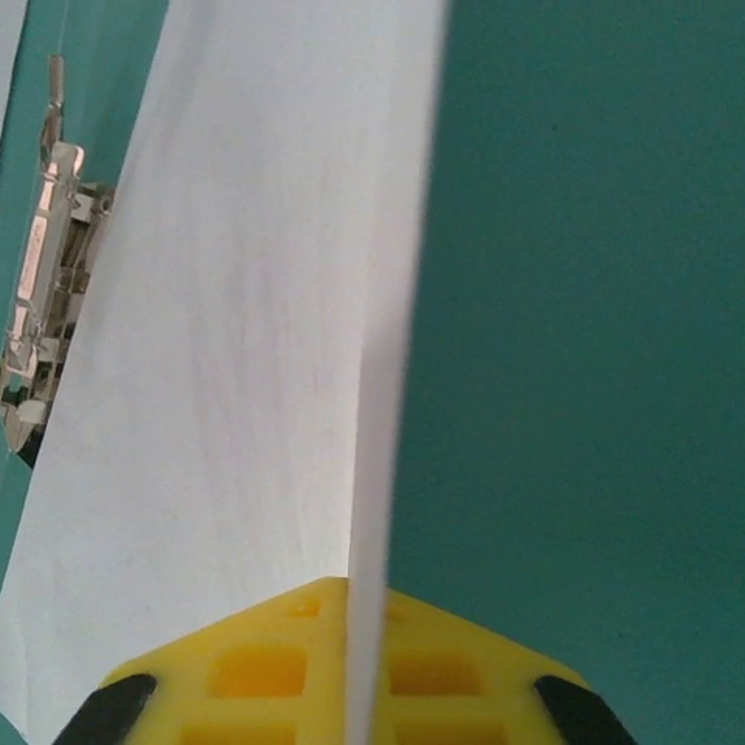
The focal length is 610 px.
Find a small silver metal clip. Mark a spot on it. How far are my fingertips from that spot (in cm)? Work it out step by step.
Where the fingertips would meet: at (348, 613), depth ≈ 9.3 cm
Small silver metal clip: at (73, 208), depth ≈ 18.7 cm
Forward = object depth - fingertip depth = 18.7 - 9.3 = 9.4 cm
Right of the fingertips ≈ -8.4 cm
Down from the fingertips ≈ -8.8 cm
Straight-line distance = sqrt(forward^2 + right^2 + down^2) = sqrt(9.4^2 + (-8.4)^2 + (-8.8)^2) = 15.4 cm
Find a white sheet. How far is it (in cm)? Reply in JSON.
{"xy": [191, 495], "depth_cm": 17.7}
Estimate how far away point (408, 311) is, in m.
0.14
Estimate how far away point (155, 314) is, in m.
0.18
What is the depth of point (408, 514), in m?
0.14
